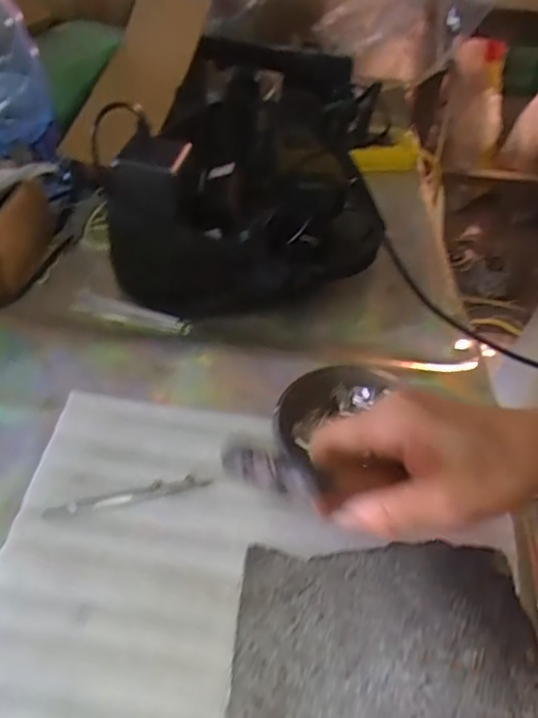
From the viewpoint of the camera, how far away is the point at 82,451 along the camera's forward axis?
40.4 cm

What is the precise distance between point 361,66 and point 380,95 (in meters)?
0.19

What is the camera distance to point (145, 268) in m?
0.52

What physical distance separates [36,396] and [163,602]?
0.615 feet

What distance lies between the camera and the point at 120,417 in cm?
42.4

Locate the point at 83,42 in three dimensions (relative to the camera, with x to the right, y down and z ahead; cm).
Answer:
(-21.4, -36.4, 65.5)

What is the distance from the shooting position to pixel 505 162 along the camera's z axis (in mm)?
1566

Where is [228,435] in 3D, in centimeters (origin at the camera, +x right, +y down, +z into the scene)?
(-2.9, 5.5, 41.2)

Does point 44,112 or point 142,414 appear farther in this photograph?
point 44,112

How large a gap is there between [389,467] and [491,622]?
0.10 meters

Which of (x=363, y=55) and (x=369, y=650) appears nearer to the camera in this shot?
(x=369, y=650)

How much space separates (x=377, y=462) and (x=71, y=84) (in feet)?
1.96

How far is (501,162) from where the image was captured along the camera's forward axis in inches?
62.10

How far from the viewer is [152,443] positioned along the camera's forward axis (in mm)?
412

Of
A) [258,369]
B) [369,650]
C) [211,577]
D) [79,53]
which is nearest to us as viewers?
[369,650]

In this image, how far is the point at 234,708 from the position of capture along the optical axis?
26.1 cm

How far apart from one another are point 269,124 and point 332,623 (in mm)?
521

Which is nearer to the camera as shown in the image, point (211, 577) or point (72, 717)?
point (72, 717)

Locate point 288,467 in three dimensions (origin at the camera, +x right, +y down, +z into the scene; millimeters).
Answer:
(8, 44, 232)

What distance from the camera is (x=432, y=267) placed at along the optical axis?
1.887 ft

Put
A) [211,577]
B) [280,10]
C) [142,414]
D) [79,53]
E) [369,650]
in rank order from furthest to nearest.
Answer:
[280,10], [79,53], [142,414], [211,577], [369,650]

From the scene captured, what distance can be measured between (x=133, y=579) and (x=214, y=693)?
0.08 m

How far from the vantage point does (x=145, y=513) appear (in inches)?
14.84
